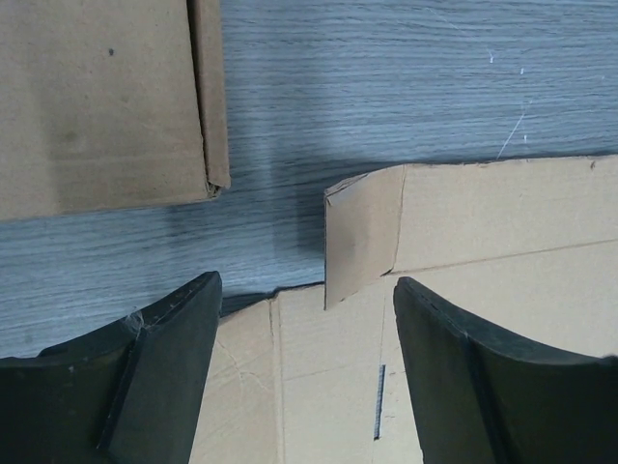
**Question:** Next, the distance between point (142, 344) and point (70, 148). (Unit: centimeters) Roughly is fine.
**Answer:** Estimated: 5 cm.

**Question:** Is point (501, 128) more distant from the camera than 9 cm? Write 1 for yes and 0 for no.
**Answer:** 1

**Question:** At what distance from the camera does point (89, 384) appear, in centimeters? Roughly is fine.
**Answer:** Estimated at 6 cm.

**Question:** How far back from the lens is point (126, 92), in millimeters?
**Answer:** Somewhere near 88 mm.

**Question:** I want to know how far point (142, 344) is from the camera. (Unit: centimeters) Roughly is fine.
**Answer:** It's about 8 cm away.

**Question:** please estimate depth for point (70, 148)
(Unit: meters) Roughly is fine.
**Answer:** Close to 0.09 m.

